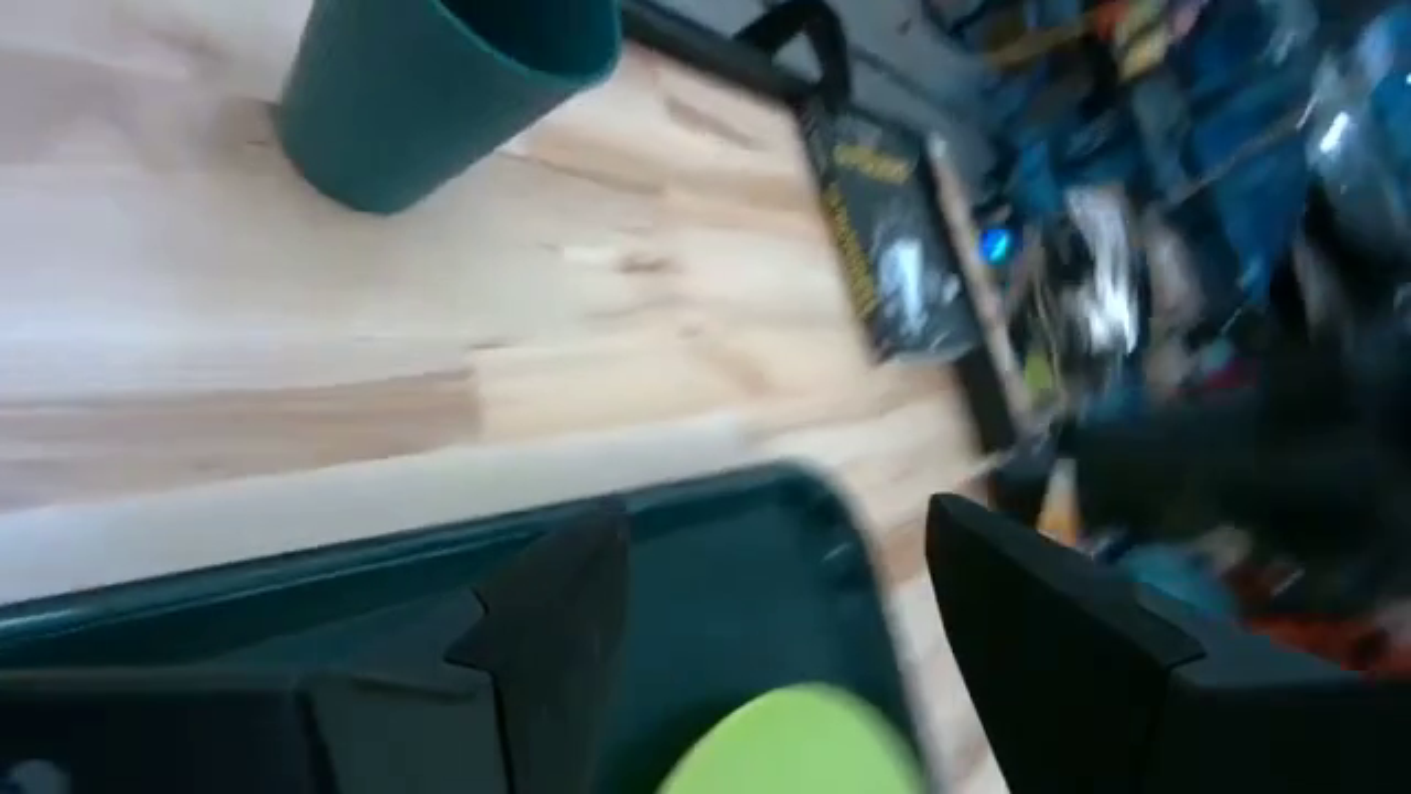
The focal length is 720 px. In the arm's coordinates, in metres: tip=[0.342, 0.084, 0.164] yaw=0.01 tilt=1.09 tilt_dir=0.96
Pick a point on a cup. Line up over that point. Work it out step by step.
Cup: pixel (424, 76)
Where the gripper would land: (324, 635)
Gap right in the image ≈ -0.039 m (measured in the arm's xy plane; from this camera angle, the point appears right of the landing spot)
Gap up in the image ≈ 0.135 m
Image right, in the arm's axes = (cos(yaw), sin(yaw)) = (cos(0.01), sin(0.01)) = (1.000, 0.010)
Image up, in the arm's axes = (-sin(yaw), cos(yaw)) = (-0.010, 1.000)
Move = gap right × image right + gap up × image up = -0.039 × (1.000, 0.010) + 0.135 × (-0.010, 1.000) = (-0.040, 0.135) m
Goal = tip + move = (0.342, 0.084) + (-0.040, 0.135) = (0.302, 0.219) m
Distance to move = √((-0.040)² + 0.135²) = 0.141 m
Lined up before moving (within 0.02 m)? 0.141 ≥ 0.02, so no
